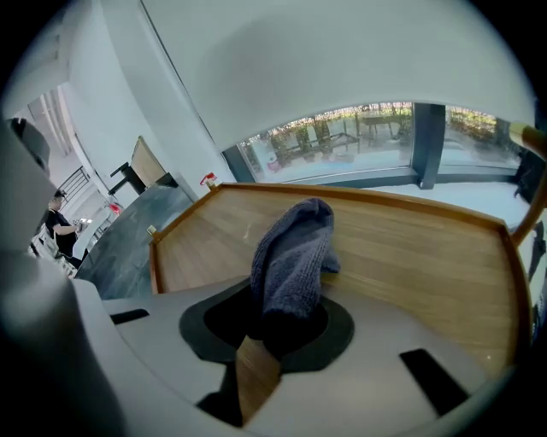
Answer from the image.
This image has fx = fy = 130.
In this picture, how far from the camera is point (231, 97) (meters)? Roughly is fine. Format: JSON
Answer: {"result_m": 0.36}
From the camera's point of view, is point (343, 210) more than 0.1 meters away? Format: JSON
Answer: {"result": true}
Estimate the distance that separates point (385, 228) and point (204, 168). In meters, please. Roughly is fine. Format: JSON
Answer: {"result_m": 0.62}
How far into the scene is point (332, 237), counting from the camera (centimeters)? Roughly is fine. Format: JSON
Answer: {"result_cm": 14}
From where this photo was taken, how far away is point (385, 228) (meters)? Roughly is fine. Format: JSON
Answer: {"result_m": 0.12}
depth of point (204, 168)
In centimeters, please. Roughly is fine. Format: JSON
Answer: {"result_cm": 51}
